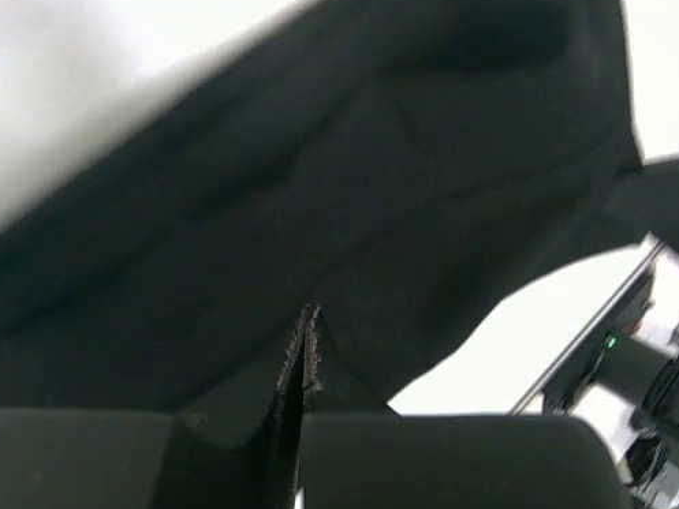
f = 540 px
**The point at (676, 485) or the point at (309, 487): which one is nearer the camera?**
The point at (309, 487).

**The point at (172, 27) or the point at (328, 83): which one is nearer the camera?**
The point at (172, 27).

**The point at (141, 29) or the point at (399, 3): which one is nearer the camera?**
The point at (141, 29).

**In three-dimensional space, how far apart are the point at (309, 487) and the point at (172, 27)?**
Roughly 14.8 centimeters.

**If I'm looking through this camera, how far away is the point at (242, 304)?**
Roughly 20.6 centimeters.

